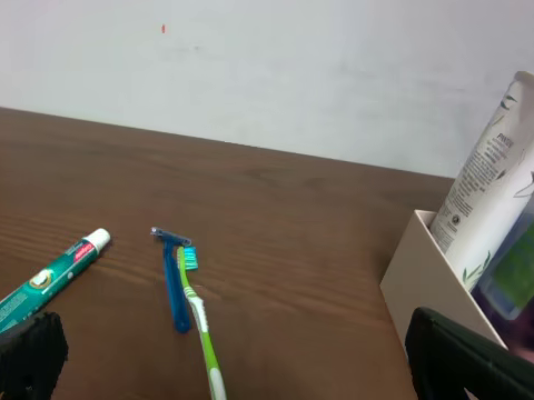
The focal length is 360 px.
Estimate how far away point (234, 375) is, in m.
0.264
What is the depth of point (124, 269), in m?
0.343
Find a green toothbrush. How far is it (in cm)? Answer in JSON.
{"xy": [186, 251], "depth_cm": 35.7}
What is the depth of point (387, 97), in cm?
54.3
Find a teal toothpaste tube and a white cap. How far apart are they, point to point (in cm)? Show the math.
Teal toothpaste tube: at (28, 299), depth ≈ 28.3 cm
White cap: at (99, 237), depth ≈ 34.7 cm
Difference across the image ≈ 5.5 cm
Depth difference = 34.7 − 28.3 = 6.4 cm
Distance = √(difference across the image² + depth difference²) = √(5.5² + 6.4²) = 8.4 cm
